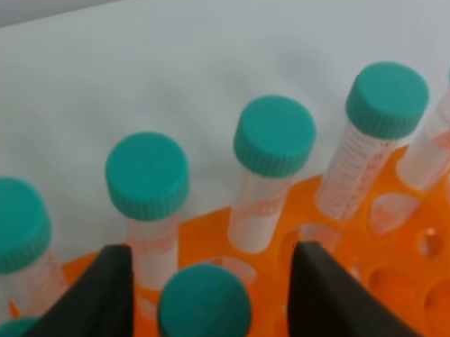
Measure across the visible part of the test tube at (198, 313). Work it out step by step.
Physical size ≈ 1.8 cm
Endpoints: (159, 313), (251, 313)
Size in pixels = 251 − 159 = 92 px
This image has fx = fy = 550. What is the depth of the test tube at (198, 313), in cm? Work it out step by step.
Distance = focal length × physical size / size in pixels = 550 × 1.8 / 92 = 10.8 cm
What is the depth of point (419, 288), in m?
0.187
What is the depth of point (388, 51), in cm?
31.2
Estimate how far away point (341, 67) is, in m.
0.304
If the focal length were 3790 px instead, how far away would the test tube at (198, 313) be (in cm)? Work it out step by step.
Distance = focal length × physical size / size in pixels = 3790 × 1.8 / 92 = 74.2 cm
